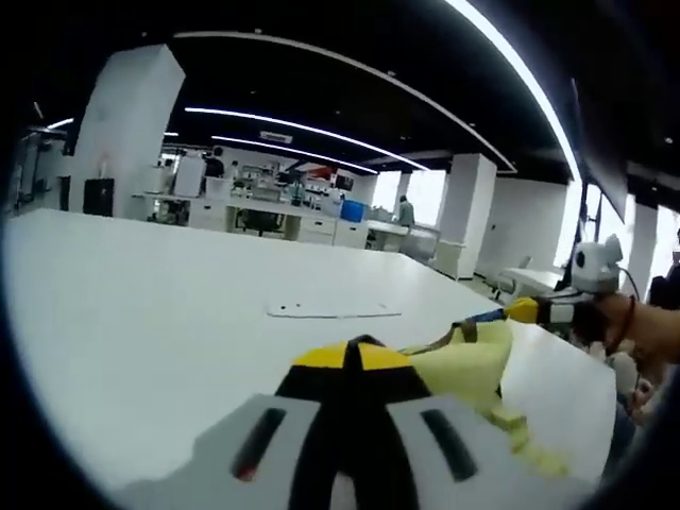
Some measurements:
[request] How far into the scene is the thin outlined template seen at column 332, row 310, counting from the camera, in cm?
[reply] Approximately 44.2cm.
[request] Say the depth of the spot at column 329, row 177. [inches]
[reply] Approximately 201.9in.
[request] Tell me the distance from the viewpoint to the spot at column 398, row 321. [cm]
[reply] Approximately 45.1cm.
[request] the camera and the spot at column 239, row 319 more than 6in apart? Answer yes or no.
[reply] Yes.
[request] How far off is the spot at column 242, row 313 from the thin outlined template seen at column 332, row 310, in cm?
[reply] Approximately 17.7cm.
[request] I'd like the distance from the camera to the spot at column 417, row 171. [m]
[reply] Approximately 5.533m.
